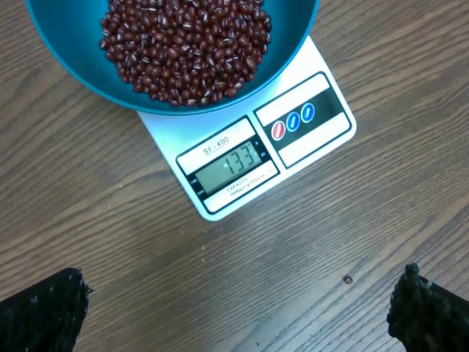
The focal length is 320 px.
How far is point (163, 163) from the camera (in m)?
0.28
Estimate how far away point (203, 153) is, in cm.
26.0
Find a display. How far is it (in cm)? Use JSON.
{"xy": [242, 159], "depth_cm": 26.5}
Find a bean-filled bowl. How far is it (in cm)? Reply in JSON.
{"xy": [174, 53], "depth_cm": 21.9}
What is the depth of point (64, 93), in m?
0.27
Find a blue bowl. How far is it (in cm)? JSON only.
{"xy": [66, 13], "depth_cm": 20.5}
